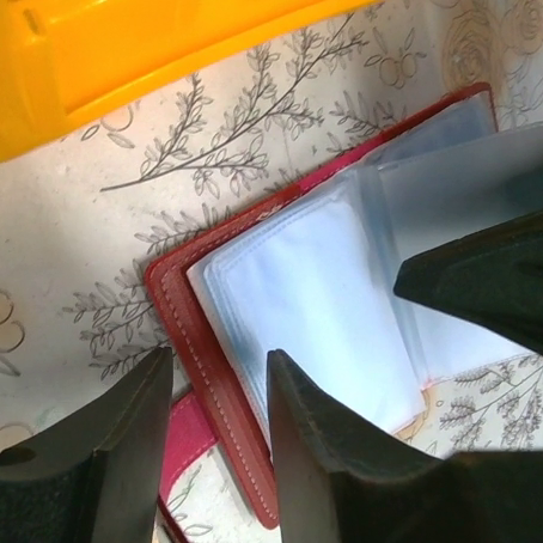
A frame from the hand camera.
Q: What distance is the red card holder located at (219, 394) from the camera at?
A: Around 6.3 in
